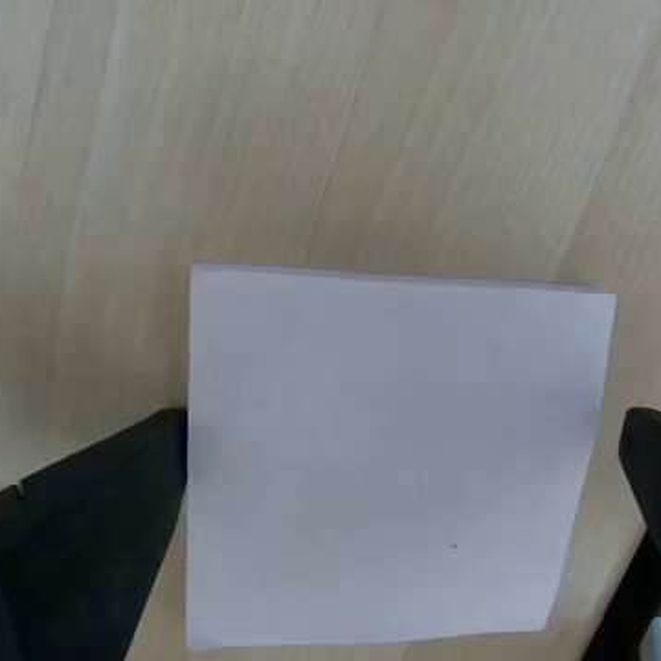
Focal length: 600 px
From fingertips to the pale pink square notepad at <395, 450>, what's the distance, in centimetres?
1.1 cm

